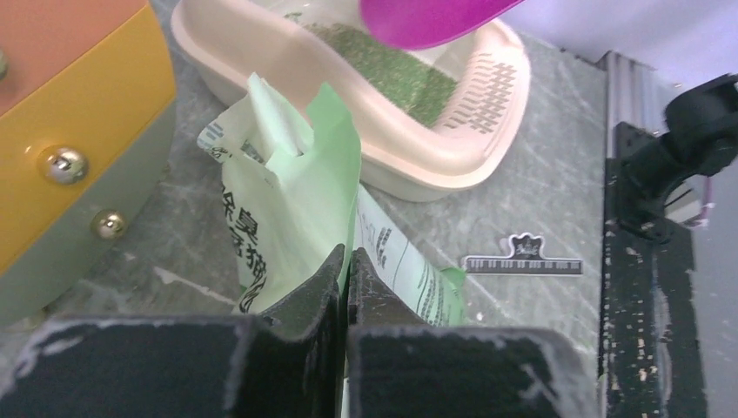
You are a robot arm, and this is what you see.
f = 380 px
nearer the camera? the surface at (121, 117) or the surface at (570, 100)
The surface at (121, 117).
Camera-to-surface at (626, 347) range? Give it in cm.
I'd estimate 39.8 cm.
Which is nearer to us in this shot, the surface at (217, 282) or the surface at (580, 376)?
The closer one is the surface at (580, 376).
